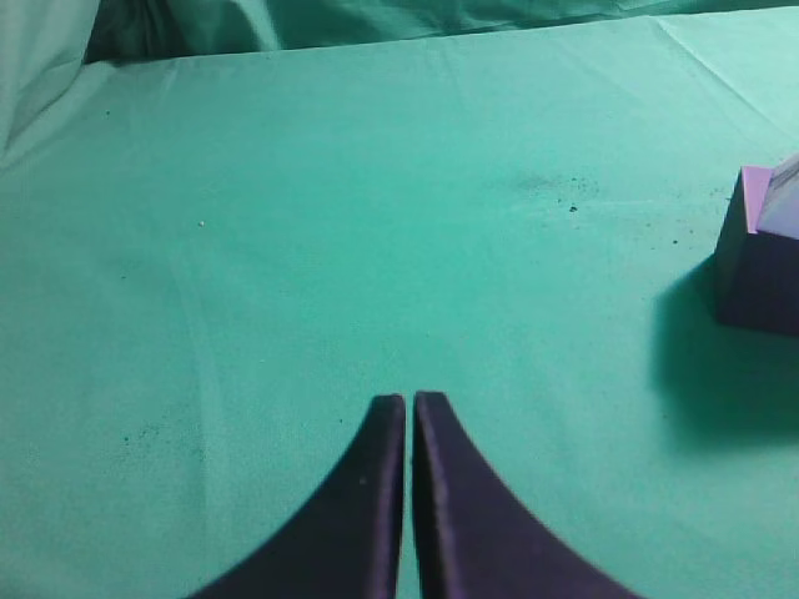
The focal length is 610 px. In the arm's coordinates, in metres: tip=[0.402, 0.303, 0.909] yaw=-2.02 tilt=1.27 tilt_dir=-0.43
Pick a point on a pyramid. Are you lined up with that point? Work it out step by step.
Pyramid: at (783, 201)
Spot straight below the gripper: below the picture
Gap right in the picture ~ 0.173 m
Gap up in the picture ~ 0.179 m
Picture right, in the arm's axes = (cos(yaw), sin(yaw)) = (cos(-2.02), sin(-2.02)) = (-0.434, -0.901)
Picture up, in the arm's axes = (-sin(yaw), cos(yaw)) = (0.901, -0.434)
Move = gap right * picture right + gap up * picture up = 0.173 * (-0.434, -0.901) + 0.179 * (0.901, -0.434) = (0.086, -0.234) m
Target = tip + move = (0.402, 0.303) + (0.086, -0.234) = (0.488, 0.069) m
Distance to move = sqrt(0.086**2 + (-0.234)**2) = 0.249 m
Lined up (within 0.02 m)? 0.249 >= 0.02, so no
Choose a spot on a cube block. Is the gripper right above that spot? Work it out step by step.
Cube block: at (758, 278)
Spot straight below the gripper: below the picture
Gap right in the picture ~ 0.163 m
Gap up in the picture ~ 0.162 m
Picture right, in the arm's axes = (cos(yaw), sin(yaw)) = (cos(-2.02), sin(-2.02)) = (-0.434, -0.901)
Picture up, in the arm's axes = (-sin(yaw), cos(yaw)) = (0.901, -0.434)
Move = gap right * picture right + gap up * picture up = 0.163 * (-0.434, -0.901) + 0.162 * (0.901, -0.434) = (0.075, -0.217) m
Target = tip + move = (0.402, 0.303) + (0.075, -0.217) = (0.477, 0.086) m
Distance to move = sqrt(0.075**2 + (-0.217)**2) = 0.230 m
Lined up (within 0.02 m)? 0.230 >= 0.02, so no
